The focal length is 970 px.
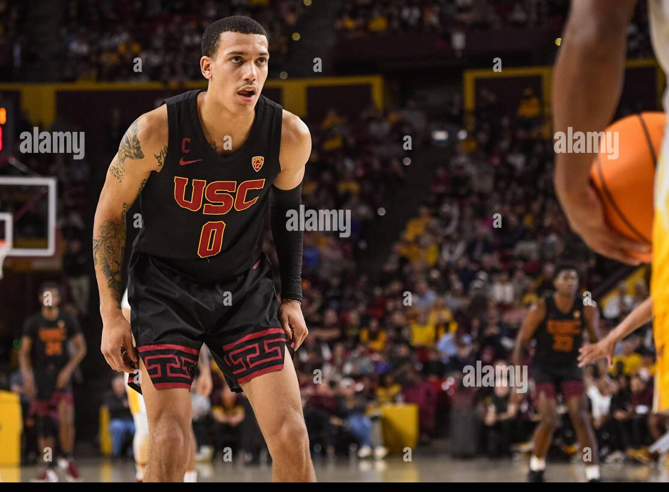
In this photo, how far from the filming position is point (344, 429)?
11262 mm

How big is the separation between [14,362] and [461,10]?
10358 mm

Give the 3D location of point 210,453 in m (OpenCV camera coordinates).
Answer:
(-1.41, 2.36, 10.98)

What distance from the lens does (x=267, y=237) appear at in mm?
15680

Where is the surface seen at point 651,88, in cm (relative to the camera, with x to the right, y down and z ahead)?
(554, -274, 1706)

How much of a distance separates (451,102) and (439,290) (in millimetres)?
5613

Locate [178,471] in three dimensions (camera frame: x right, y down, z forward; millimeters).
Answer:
(-572, 826, 3545)

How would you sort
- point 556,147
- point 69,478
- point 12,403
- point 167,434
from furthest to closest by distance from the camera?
point 12,403
point 69,478
point 167,434
point 556,147

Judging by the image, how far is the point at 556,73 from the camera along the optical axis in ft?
5.54

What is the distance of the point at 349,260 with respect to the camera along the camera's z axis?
15.2m

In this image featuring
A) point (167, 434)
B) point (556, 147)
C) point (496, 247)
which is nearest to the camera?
point (556, 147)

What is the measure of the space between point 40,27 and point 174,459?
17.7 meters

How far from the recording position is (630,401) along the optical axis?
10.4 m

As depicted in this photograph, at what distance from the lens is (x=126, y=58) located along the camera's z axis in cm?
1845

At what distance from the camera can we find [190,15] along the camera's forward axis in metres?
19.4

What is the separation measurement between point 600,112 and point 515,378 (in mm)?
6837

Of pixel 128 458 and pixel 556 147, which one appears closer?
pixel 556 147

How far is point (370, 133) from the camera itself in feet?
56.4

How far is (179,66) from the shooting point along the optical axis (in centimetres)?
1793

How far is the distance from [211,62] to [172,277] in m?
0.88

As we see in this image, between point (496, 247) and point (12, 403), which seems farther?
point (496, 247)

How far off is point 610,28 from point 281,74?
52.4ft

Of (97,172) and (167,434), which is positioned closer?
(167,434)
